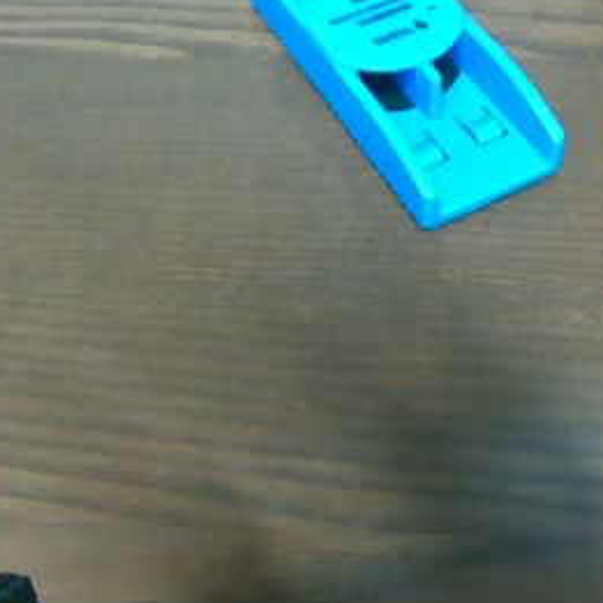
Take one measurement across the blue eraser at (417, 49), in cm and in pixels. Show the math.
Physical span ≈ 5.3 cm
Opposite edges: (336, 110), (465, 13)
Span in pixels = √((465 − 336)² + (110 − 13)²) = 161 px
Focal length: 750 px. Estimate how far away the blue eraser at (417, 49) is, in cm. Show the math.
Distance from the camera = focal length × physical span / span in pixels = 750 × 5.3 / 161 = 24.7 cm
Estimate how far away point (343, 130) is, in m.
0.258
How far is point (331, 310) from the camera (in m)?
0.220
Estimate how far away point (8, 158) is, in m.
0.258
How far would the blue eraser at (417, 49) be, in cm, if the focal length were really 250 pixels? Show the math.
Distance from the camera = focal length × physical span / span in pixels = 250 × 5.3 / 161 = 8.2 cm
